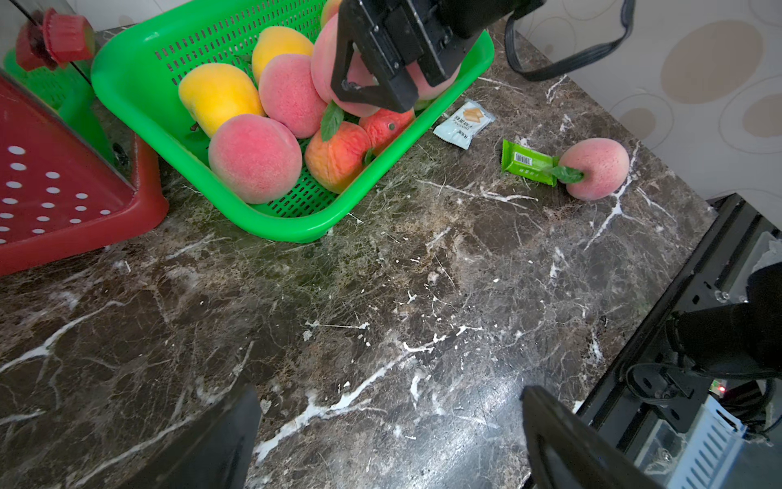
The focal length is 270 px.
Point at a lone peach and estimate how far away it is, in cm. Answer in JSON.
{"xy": [595, 166], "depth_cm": 34.2}
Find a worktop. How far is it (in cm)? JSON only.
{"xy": [381, 296], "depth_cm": 29.6}
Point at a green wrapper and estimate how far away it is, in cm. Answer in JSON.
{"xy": [529, 162], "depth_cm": 38.5}
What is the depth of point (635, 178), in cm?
43.6
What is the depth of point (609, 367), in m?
0.313
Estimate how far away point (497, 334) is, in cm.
30.0
